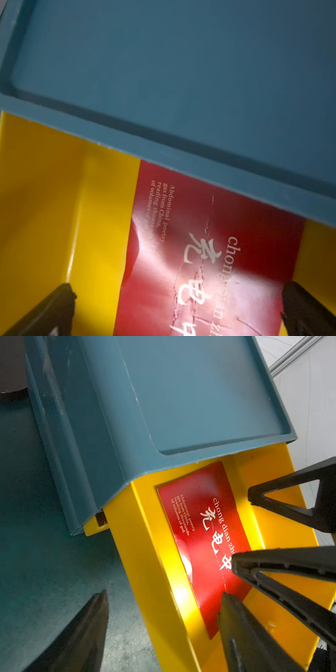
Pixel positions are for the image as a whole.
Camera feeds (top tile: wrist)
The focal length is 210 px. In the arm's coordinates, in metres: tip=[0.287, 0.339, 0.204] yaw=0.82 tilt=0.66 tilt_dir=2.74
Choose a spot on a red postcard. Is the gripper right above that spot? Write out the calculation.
Red postcard: pixel (211, 268)
Spot straight below the gripper: (192, 271)
Error right in the image ~ 0.012 m
Error up in the image ~ 0.002 m
Image right, in the arm's axes = (cos(yaw), sin(yaw)) = (cos(0.82), sin(0.82)) = (0.682, 0.731)
Image up, in the arm's axes = (-sin(yaw), cos(yaw)) = (-0.731, 0.682)
Move = error right * image right + error up * image up = 0.012 * (0.682, 0.731) + 0.002 * (-0.731, 0.682) = (0.007, 0.010) m
Target = tip + move = (0.287, 0.339) + (0.007, 0.010) = (0.294, 0.349) m
Distance to move = sqrt(0.007**2 + 0.010**2) = 0.012 m
Lined up (within 0.02 m)? 0.012 < 0.02, so yes
